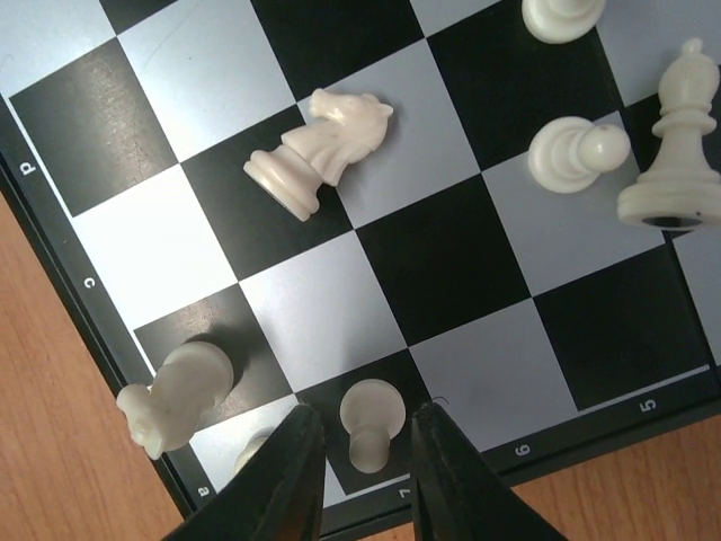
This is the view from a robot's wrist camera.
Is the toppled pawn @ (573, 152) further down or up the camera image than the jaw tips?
Up
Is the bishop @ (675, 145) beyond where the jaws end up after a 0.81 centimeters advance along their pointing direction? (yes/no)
Yes
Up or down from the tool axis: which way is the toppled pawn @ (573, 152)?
Up
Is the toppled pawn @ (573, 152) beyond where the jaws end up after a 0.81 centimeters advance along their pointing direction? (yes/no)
Yes
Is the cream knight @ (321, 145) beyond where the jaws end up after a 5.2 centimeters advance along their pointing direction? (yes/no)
No
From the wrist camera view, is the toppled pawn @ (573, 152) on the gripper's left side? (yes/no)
No
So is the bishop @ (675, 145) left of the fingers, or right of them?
Right
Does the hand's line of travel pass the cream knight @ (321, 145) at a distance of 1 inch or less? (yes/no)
No
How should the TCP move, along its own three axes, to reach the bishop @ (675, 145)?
Right by 6.1 centimeters, then up by 5.6 centimeters, then forward by 1.9 centimeters
